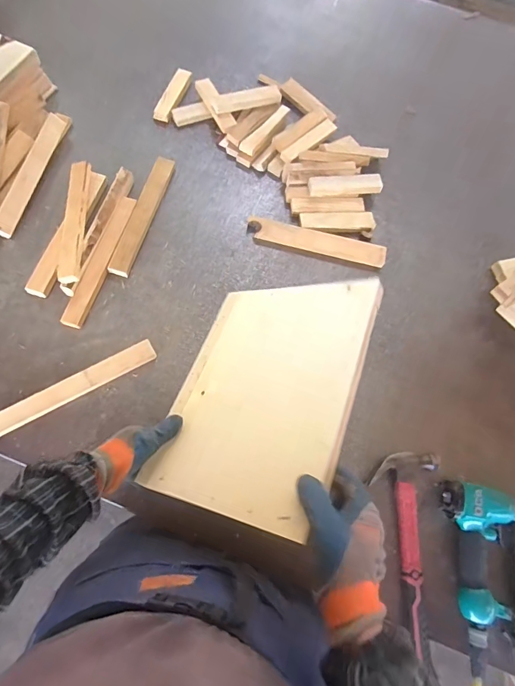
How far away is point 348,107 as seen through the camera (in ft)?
3.202

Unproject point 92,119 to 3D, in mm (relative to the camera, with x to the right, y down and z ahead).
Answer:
(-373, -506, 891)

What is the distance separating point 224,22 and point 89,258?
818 millimetres

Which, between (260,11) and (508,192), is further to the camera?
(260,11)

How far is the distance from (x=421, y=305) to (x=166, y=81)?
31.77 inches

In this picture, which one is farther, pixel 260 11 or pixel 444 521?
pixel 260 11

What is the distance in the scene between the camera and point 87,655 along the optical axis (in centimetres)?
28.8

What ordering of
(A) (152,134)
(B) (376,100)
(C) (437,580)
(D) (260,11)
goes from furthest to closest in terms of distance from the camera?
(D) (260,11)
(B) (376,100)
(A) (152,134)
(C) (437,580)

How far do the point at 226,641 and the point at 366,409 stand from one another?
43.8 centimetres

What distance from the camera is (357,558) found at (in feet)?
1.232

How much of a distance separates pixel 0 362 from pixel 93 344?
16.0 centimetres

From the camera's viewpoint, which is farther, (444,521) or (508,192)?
(508,192)

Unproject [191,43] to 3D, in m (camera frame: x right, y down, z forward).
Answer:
(-0.174, -0.788, 1.035)

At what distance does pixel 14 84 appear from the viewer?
853mm

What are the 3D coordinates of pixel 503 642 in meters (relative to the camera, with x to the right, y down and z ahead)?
(0.367, 0.447, 0.586)

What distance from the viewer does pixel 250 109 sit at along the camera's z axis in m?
0.900

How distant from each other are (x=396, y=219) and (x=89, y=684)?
35.21 inches

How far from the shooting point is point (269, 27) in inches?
41.87

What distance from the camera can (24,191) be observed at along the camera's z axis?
79.2cm

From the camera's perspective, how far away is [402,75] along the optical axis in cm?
101.2

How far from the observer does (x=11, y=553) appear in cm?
40.2

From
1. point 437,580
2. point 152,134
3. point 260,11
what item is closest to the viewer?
point 437,580

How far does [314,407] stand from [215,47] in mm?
1026
